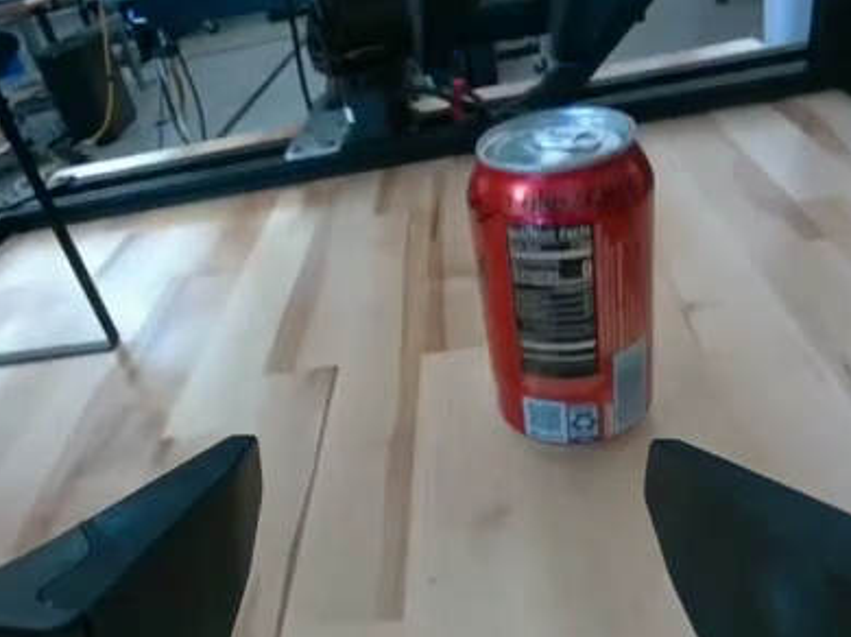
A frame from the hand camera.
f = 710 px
To hide the can @ column 561, row 193, which half of the photo should you cover, the left or right? Answer in JSON.
Answer:
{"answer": "right"}
To push the can @ column 561, row 193 off the farther of the photo's left and right edges, which side of it do I poke, right or left? Answer in JSON.
Answer:
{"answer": "right"}
